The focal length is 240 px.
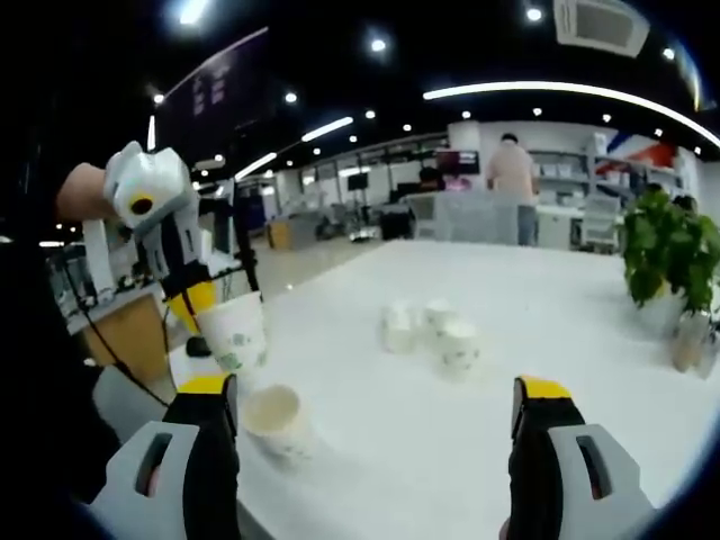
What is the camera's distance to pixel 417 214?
240.1 cm

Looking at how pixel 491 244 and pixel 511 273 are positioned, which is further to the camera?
pixel 491 244

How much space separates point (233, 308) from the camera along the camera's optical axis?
162mm

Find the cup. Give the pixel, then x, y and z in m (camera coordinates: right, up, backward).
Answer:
[233,335], at (-0.109, -0.048, -0.161)

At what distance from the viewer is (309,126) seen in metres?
4.341

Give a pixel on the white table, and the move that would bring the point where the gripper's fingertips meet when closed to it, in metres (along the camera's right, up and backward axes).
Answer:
(540,294), offset (0.437, 0.003, -0.393)

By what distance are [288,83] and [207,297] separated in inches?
157.37

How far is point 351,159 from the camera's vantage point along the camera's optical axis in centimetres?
526.0

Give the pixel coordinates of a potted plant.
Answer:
[676, 259]

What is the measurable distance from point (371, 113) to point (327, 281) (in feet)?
13.399

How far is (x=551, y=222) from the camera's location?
6.786 ft

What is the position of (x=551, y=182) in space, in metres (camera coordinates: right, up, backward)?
(3.427, 1.747, -3.350)

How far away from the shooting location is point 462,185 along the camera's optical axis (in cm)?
278.7

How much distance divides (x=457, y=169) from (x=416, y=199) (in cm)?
94.7

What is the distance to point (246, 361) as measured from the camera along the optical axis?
0.167 meters

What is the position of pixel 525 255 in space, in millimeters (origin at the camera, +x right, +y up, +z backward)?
(623, 75, -822)

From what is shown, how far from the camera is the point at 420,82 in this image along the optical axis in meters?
2.954

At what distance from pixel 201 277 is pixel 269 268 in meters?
4.300

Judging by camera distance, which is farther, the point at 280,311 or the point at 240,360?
the point at 280,311

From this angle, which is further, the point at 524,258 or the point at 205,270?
the point at 524,258
